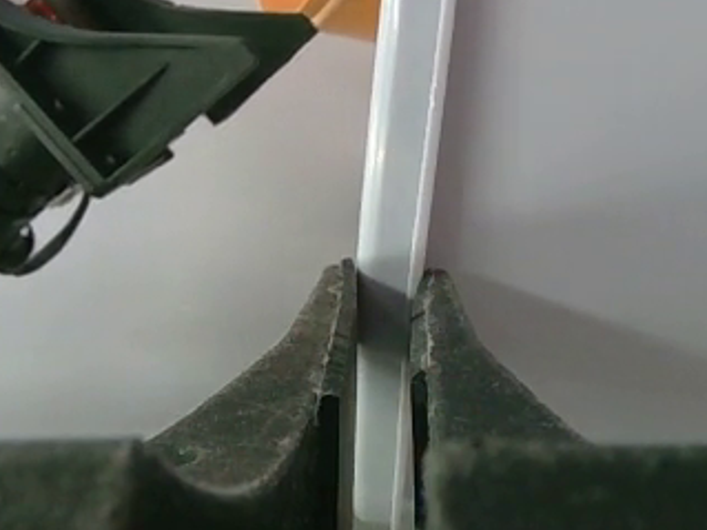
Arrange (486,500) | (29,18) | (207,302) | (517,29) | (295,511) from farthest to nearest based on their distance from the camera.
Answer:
1. (207,302)
2. (29,18)
3. (517,29)
4. (295,511)
5. (486,500)

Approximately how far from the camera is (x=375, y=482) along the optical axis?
0.148m

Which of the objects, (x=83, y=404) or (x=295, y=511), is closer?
(x=295, y=511)

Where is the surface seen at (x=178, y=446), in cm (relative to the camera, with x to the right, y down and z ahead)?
(-1.5, 1.5, 7.8)

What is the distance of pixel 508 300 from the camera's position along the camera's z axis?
151 mm

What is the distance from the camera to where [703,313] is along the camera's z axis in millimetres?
156

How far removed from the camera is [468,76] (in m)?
0.140

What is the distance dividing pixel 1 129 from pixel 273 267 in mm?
523

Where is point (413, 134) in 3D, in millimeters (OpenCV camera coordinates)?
(10, -21, 138)

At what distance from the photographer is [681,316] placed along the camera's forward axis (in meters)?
0.156

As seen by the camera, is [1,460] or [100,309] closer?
[1,460]

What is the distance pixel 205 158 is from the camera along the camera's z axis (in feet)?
2.752

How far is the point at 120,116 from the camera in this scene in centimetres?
36.4

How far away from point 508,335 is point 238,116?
2.326 ft

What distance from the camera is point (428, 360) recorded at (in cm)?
10.0

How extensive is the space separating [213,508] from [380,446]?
10.2 centimetres

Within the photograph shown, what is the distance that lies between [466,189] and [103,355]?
795 mm

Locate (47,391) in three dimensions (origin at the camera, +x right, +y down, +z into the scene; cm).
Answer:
(-29.3, 12.0, 88.6)

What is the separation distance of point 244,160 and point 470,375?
2.540ft

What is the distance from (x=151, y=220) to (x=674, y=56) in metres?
0.747

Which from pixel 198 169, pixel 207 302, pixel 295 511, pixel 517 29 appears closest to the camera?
pixel 295 511

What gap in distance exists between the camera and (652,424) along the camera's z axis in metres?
0.160

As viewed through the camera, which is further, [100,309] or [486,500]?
[100,309]
